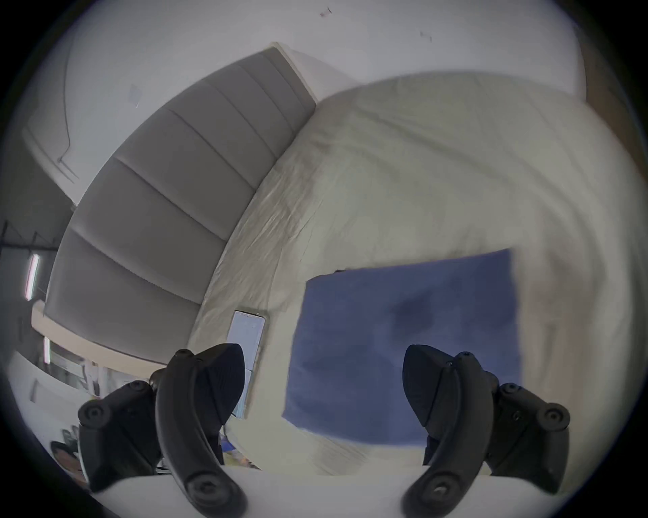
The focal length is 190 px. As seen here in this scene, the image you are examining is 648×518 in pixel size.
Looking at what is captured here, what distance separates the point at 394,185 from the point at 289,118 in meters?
0.548

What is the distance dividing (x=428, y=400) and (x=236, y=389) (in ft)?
0.325

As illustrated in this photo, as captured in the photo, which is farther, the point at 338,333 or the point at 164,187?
the point at 164,187

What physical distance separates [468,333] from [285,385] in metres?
0.217

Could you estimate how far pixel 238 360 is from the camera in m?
0.094

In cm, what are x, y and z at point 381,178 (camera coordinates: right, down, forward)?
(9.3, -13.4, 28.9)

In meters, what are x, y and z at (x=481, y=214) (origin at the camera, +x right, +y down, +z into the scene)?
(0.198, -0.057, 0.185)

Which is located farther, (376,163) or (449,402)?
(376,163)

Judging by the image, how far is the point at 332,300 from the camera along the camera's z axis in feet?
0.755

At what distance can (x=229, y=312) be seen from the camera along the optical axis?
1.021 ft

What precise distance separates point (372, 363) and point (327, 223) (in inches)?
8.31

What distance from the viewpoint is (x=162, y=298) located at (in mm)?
292

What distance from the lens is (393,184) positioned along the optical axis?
0.890 feet

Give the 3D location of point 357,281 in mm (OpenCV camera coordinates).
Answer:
(39, 26, 225)

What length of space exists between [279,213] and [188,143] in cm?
28.0

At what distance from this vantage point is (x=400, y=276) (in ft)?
0.658

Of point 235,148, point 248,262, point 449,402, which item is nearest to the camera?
point 449,402

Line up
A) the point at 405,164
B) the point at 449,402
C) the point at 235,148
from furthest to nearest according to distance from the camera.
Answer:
1. the point at 235,148
2. the point at 405,164
3. the point at 449,402

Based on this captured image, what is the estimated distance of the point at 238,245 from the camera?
1.299 feet

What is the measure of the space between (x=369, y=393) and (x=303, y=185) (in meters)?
0.376

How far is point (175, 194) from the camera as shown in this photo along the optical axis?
0.305 meters

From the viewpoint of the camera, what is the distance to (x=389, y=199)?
26.3cm

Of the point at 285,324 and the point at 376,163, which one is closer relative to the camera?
the point at 285,324
